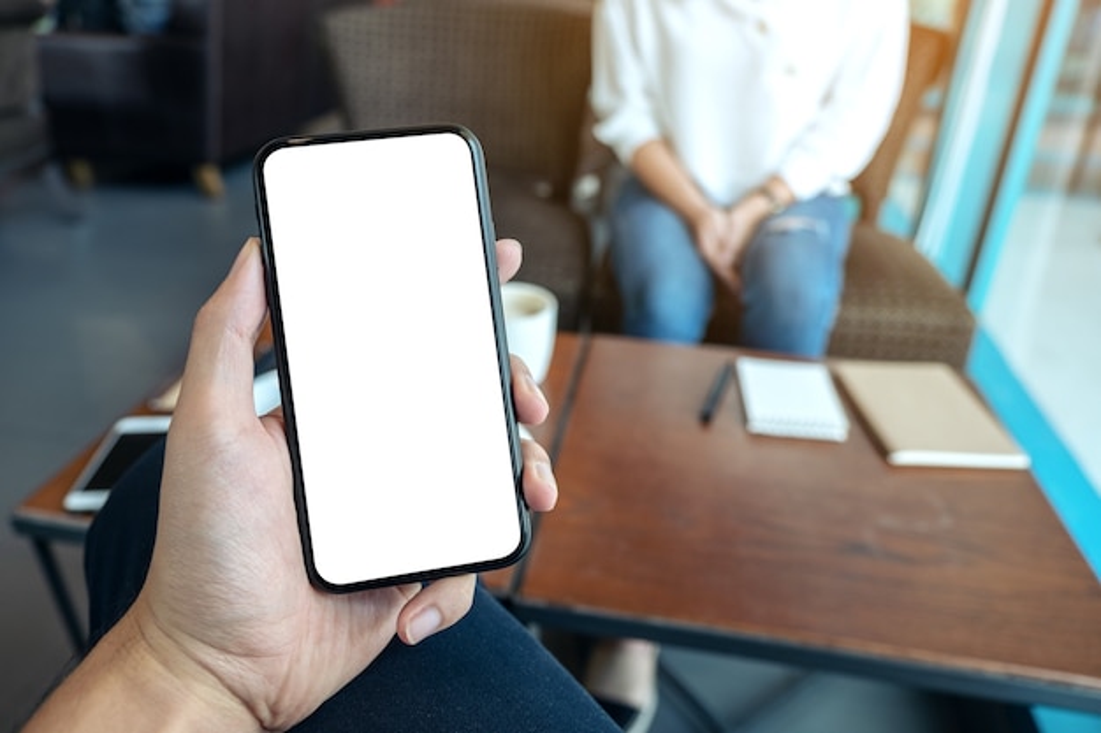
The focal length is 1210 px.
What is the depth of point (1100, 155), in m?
1.369
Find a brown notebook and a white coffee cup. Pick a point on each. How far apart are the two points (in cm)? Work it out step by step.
Brown notebook: pixel (927, 415), depth ≈ 101.7 cm
White coffee cup: pixel (530, 324), depth ≈ 98.4 cm
Gap in the image plane ≈ 34.1 cm
Depth gap = 101.7 - 98.4 = 3.3 cm
Distance = sqrt(gap in the image plane^2 + depth gap^2) = sqrt(34.1^2 + 3.3^2) = 34.3 cm
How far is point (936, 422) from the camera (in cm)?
100.5
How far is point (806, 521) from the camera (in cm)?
88.8
